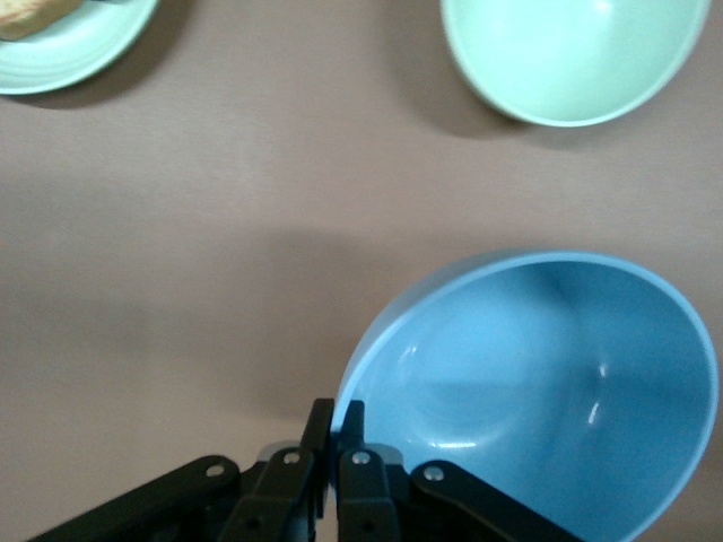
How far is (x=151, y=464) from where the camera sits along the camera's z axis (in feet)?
1.048

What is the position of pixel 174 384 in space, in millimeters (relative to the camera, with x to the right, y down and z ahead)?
(-135, 77, 308)

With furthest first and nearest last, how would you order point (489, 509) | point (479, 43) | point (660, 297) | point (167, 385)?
1. point (167, 385)
2. point (479, 43)
3. point (660, 297)
4. point (489, 509)

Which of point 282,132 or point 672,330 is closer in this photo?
point 672,330

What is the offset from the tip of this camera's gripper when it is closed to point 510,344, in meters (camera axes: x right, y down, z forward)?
(0.070, -0.034, 0.015)

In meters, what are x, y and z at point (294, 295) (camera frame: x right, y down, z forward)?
(-0.048, 0.013, 0.299)

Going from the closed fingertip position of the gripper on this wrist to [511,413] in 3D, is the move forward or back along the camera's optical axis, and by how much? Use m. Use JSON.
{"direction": "forward", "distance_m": 0.024}

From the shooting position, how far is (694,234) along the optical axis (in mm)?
297

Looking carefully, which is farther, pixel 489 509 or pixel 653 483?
pixel 653 483

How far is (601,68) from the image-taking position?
0.260 meters

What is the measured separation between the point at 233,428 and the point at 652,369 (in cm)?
26.5

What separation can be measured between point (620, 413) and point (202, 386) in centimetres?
25.7

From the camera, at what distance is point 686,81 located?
28.0 centimetres

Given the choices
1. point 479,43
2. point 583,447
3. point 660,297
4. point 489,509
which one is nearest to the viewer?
point 489,509

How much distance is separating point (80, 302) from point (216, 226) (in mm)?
109

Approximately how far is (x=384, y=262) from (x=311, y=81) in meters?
0.125

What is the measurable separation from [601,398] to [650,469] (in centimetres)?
2.9

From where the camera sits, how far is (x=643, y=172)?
0.949 feet

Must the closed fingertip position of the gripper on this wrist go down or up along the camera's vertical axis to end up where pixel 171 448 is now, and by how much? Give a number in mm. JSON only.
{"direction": "down", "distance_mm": 64}

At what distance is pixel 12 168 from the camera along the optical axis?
282mm

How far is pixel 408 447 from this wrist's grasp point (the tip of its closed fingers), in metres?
0.036

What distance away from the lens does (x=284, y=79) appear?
275mm

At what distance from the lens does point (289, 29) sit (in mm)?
270

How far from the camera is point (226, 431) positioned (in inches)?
12.40

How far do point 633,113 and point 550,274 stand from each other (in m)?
0.193

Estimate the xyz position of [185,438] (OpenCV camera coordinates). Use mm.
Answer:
(-130, 118, 316)

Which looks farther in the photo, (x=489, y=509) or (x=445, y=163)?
(x=445, y=163)
